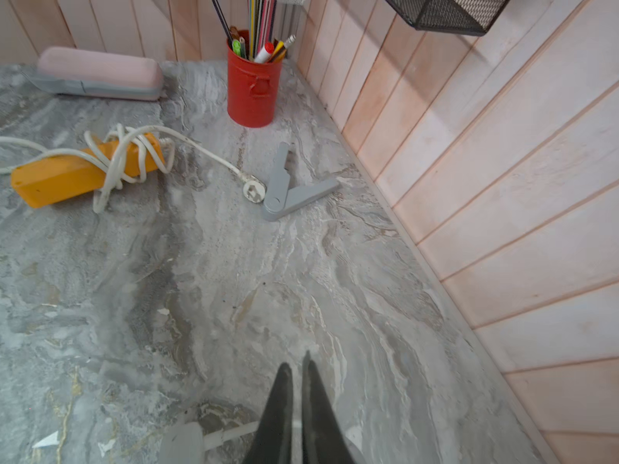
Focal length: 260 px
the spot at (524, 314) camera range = 357 millimetres
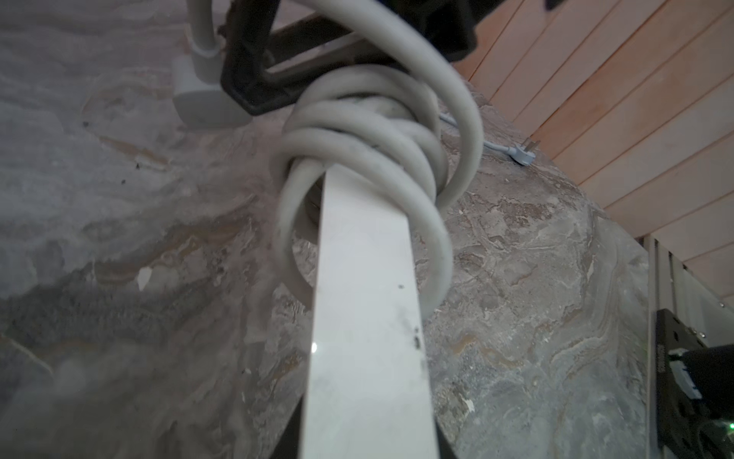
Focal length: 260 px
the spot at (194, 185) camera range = 188 millimetres
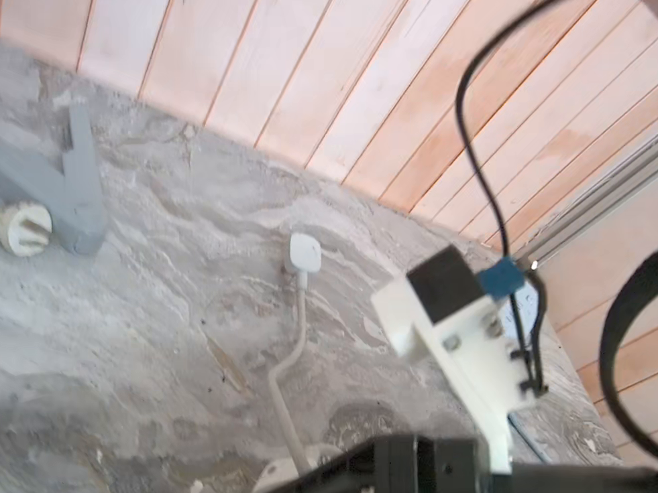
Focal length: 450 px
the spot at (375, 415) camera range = 386 millimetres
